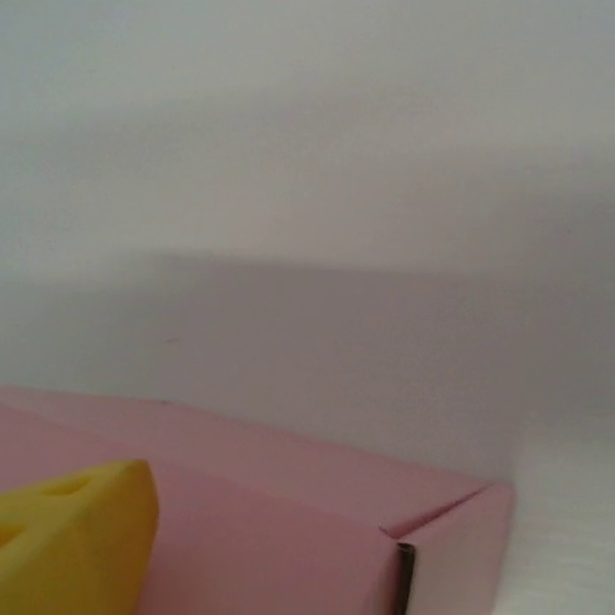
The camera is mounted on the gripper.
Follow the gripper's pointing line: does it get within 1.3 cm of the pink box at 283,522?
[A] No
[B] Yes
[A] No
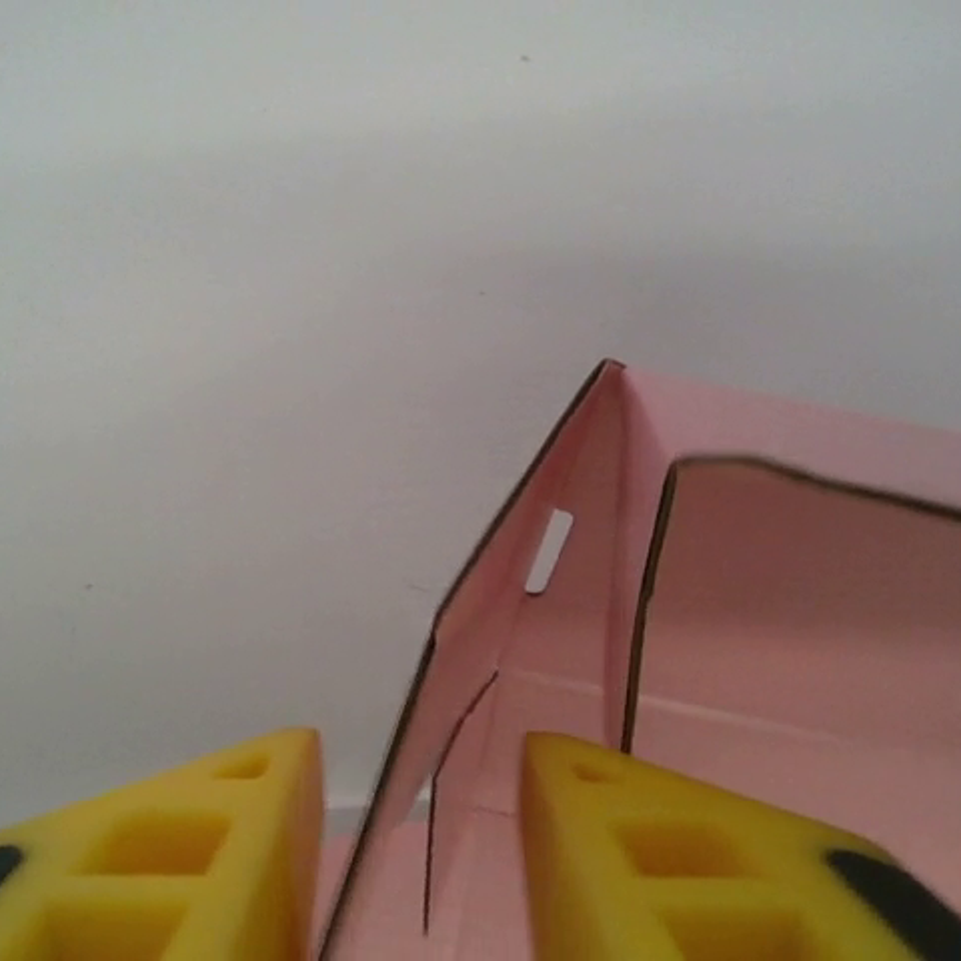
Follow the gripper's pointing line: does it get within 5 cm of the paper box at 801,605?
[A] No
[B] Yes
[A] No
